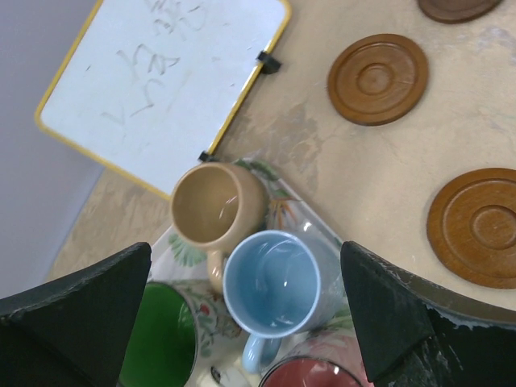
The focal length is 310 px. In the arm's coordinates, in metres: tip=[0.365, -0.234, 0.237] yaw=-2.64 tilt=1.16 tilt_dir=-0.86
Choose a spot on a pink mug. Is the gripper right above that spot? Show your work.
Pink mug: pixel (326, 360)
Going straight down, the gripper lands at: (316, 264)
Offset right in the picture ≈ 0.012 m
Offset up in the picture ≈ -0.066 m
Picture right, in the arm's axes = (cos(yaw), sin(yaw)) = (cos(-2.64), sin(-2.64)) = (-0.877, -0.481)
Picture up, in the arm's axes = (-sin(yaw), cos(yaw)) = (0.481, -0.877)
Move = offset right * picture right + offset up * picture up = 0.012 * (-0.877, -0.481) + (-0.066) * (0.481, -0.877) = (-0.042, 0.052) m
Goal = tip + move = (0.365, -0.234) + (-0.042, 0.052) = (0.323, -0.182) m
Distance to move = sqrt((-0.042)^2 + 0.052^2) = 0.067 m
Lined up (within 0.02 m)? 0.067 >= 0.02, so no
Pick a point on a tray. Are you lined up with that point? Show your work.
Tray: pixel (176, 261)
Going straight down, the gripper lands at: (316, 264)
Offset right in the picture ≈ -0.212 m
Offset up in the picture ≈ 0.014 m
Picture right, in the arm's axes = (cos(yaw), sin(yaw)) = (cos(-2.64), sin(-2.64)) = (-0.877, -0.481)
Picture up, in the arm's axes = (-sin(yaw), cos(yaw)) = (0.481, -0.877)
Move = offset right * picture right + offset up * picture up = -0.212 * (-0.877, -0.481) + 0.014 * (0.481, -0.877) = (0.193, 0.090) m
Goal = tip + move = (0.365, -0.234) + (0.193, 0.090) = (0.558, -0.144) m
Distance to move = sqrt(0.193^2 + 0.090^2) = 0.213 m
Lined up (within 0.02 m)? 0.213 >= 0.02, so no
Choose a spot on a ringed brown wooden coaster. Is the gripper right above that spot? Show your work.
Ringed brown wooden coaster: pixel (472, 215)
Going straight down, the gripper lands at: (316, 264)
Offset right in the picture ≈ 0.129 m
Offset up in the picture ≈ 0.046 m
Picture right, in the arm's axes = (cos(yaw), sin(yaw)) = (cos(-2.64), sin(-2.64)) = (-0.877, -0.481)
Picture up, in the arm's axes = (-sin(yaw), cos(yaw)) = (0.481, -0.877)
Move = offset right * picture right + offset up * picture up = 0.129 * (-0.877, -0.481) + 0.046 * (0.481, -0.877) = (-0.091, -0.102) m
Goal = tip + move = (0.365, -0.234) + (-0.091, -0.102) = (0.274, -0.336) m
Distance to move = sqrt((-0.091)^2 + (-0.102)^2) = 0.137 m
Lined up (within 0.02 m)? 0.137 >= 0.02, so no
